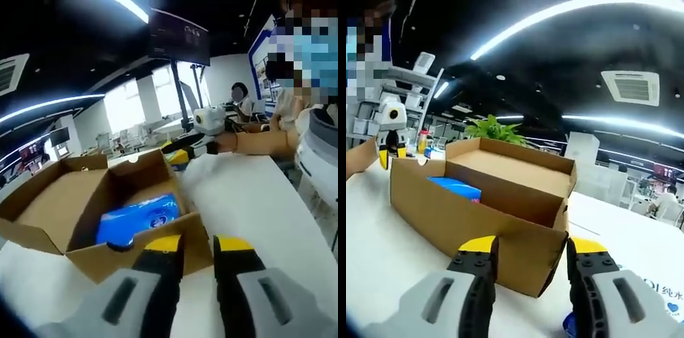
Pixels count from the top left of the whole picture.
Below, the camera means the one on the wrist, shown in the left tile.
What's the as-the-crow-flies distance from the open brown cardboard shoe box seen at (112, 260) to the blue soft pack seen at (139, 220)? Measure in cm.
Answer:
approx. 7.4 cm
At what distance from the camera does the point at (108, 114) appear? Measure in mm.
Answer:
approx. 4883 mm
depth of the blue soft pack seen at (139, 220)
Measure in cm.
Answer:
approx. 19.1 cm
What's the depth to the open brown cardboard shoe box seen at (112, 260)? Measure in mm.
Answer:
approx. 124 mm
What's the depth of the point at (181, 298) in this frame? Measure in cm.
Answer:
approx. 12.4 cm
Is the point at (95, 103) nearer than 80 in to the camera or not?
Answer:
no
